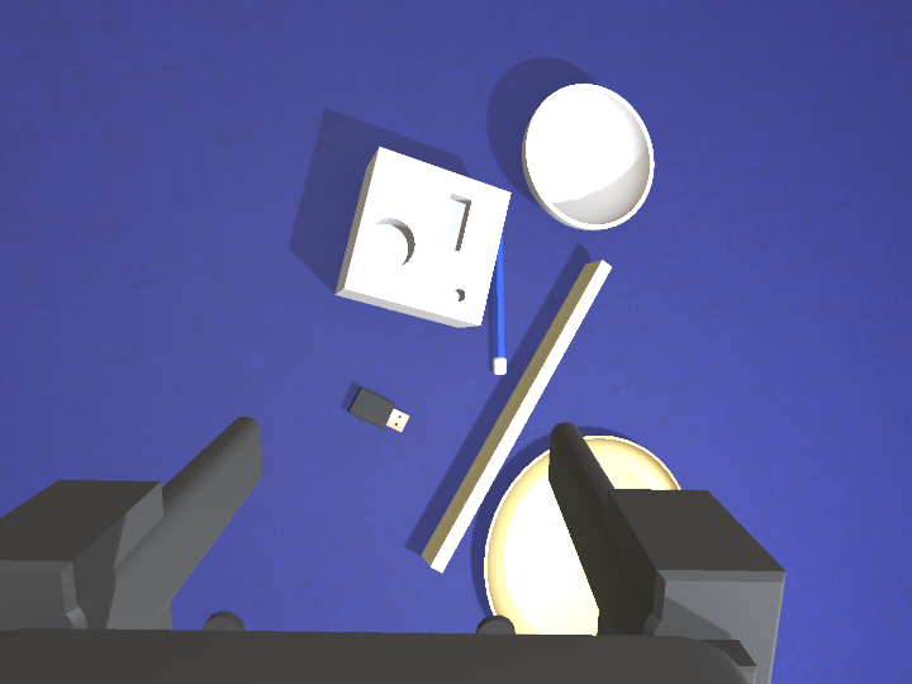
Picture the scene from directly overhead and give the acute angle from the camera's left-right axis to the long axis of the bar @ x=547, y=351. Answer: 58°.
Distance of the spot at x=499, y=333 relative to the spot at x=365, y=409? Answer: 10.4 cm.
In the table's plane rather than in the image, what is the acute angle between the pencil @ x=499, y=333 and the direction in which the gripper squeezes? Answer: 88°.
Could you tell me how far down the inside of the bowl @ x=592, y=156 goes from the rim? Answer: 3.1 cm.
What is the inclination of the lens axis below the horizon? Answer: 72°.
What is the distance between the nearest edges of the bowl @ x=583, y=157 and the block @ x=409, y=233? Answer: 2.2 cm.
